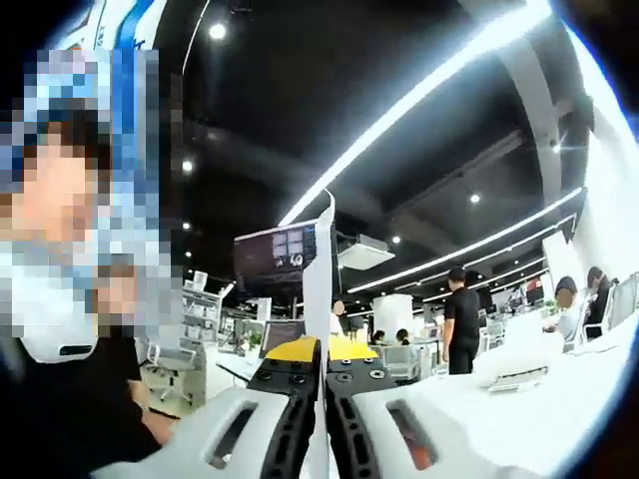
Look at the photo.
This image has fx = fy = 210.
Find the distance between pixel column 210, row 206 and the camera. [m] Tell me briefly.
Its depth is about 3.07 meters.
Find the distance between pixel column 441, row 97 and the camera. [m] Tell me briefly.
Its depth is about 1.46 meters.
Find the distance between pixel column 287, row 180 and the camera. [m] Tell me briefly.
Its depth is about 2.64 meters.
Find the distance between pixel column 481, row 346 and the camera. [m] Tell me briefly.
Its depth is about 1.64 meters.
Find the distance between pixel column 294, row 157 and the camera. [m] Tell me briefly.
Its depth is about 2.33 meters.
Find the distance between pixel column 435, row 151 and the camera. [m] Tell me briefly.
Its depth is about 2.06 meters.
